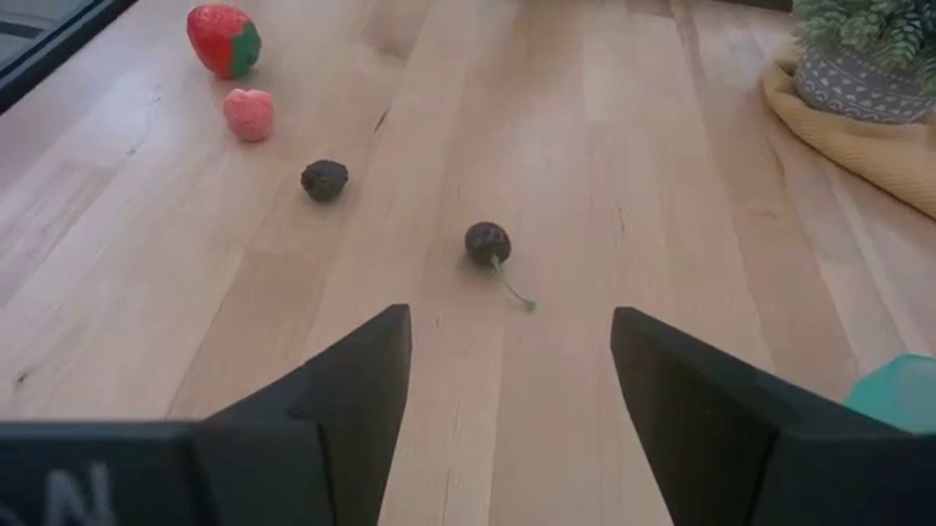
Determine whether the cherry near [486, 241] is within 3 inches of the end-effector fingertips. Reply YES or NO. NO
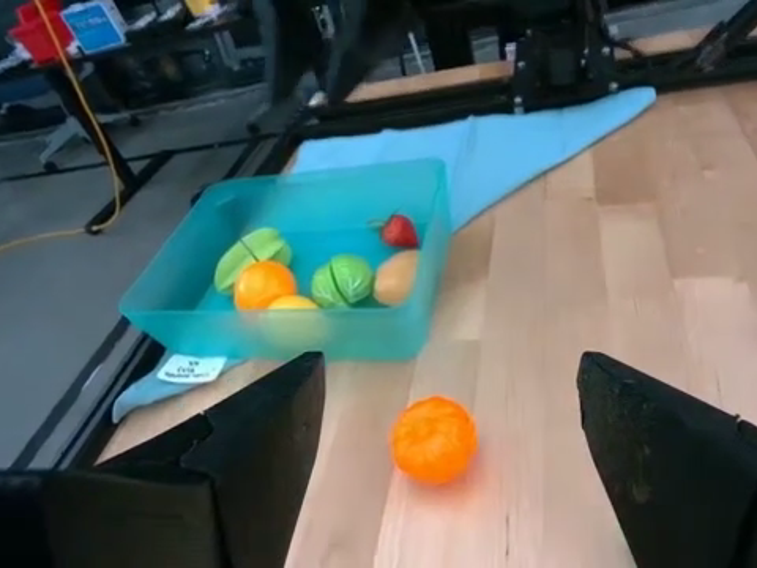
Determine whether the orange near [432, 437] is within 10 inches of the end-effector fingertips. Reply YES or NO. YES
